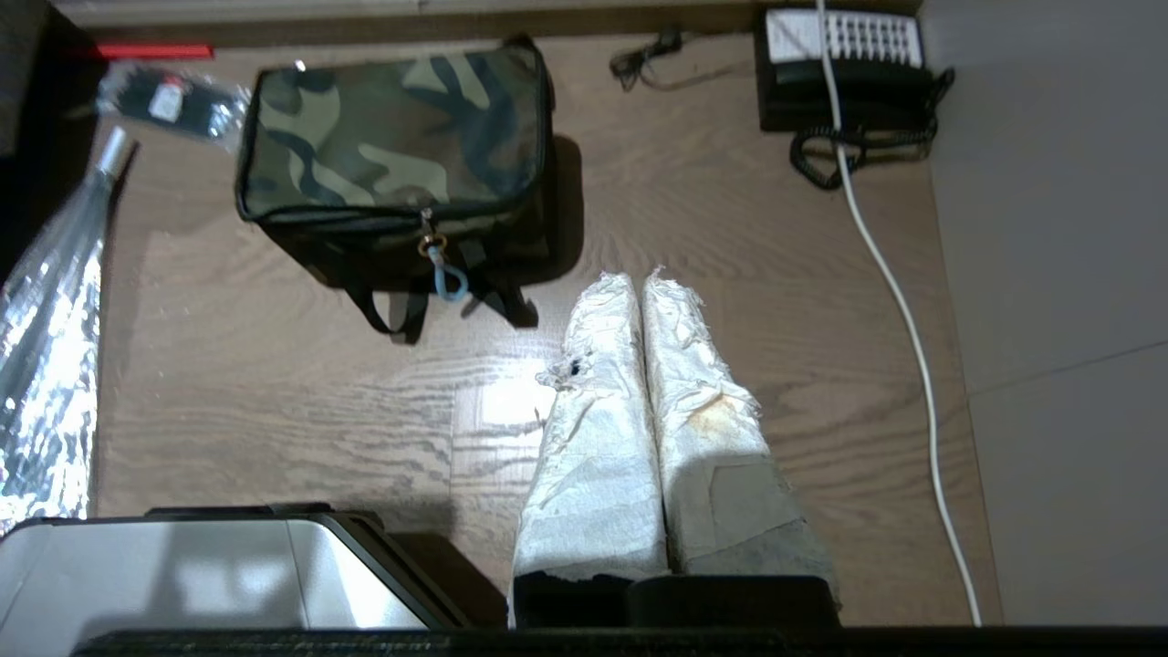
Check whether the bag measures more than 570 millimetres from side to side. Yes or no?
No
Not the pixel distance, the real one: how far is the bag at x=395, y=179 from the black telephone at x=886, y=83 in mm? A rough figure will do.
Roughly 584 millimetres
